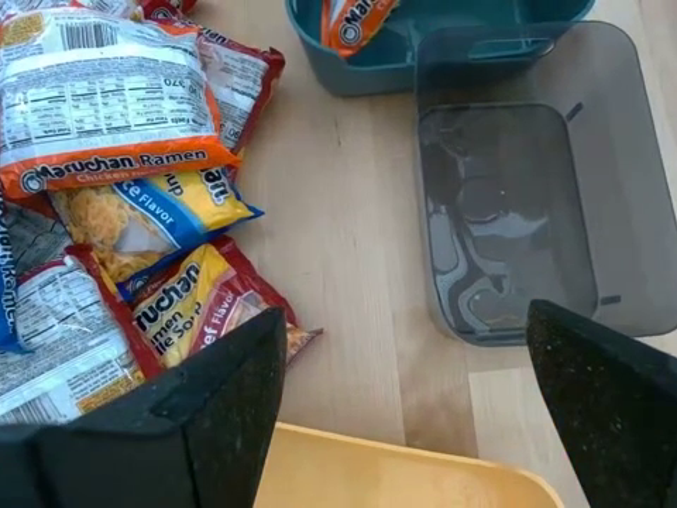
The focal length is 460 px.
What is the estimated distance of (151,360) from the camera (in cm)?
27.1

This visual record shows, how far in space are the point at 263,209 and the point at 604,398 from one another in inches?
11.63

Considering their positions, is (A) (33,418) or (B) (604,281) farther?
(B) (604,281)

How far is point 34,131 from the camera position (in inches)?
10.19

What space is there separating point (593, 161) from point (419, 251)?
0.144 m

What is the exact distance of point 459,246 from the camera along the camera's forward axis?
33.1 centimetres

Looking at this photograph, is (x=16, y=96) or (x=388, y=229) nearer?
(x=16, y=96)

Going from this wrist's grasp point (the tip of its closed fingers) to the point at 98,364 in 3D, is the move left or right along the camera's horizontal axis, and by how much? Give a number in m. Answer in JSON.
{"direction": "left", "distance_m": 0.146}

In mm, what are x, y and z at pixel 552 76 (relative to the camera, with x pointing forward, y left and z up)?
(334, -162, 134)

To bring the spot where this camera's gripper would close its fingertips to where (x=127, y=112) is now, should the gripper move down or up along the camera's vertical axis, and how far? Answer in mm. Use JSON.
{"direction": "up", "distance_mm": 100}

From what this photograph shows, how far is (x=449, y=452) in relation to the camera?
0.297 meters

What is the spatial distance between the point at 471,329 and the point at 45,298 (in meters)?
0.263

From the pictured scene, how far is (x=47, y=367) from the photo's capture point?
25.2 centimetres

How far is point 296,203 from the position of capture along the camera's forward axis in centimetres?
34.4

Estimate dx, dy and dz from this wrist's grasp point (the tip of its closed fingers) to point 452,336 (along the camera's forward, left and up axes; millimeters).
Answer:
(206, -64, -39)

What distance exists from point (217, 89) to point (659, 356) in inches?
12.67

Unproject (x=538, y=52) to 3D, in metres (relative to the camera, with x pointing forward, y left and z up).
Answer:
(0.311, -0.141, 0.141)

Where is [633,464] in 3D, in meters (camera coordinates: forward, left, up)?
(0.066, -0.045, -0.032)

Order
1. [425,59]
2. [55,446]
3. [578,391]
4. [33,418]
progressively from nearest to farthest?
[55,446] → [578,391] → [33,418] → [425,59]

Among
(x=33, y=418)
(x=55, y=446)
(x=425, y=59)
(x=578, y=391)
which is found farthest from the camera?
(x=425, y=59)

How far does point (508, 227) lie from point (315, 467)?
0.216m

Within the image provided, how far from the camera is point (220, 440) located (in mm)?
69

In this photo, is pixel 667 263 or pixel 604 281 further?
pixel 604 281

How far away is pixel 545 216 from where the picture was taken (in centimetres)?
33.3

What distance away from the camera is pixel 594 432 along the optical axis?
0.248ft

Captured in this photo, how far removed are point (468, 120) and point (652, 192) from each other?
143mm

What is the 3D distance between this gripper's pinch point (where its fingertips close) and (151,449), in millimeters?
68
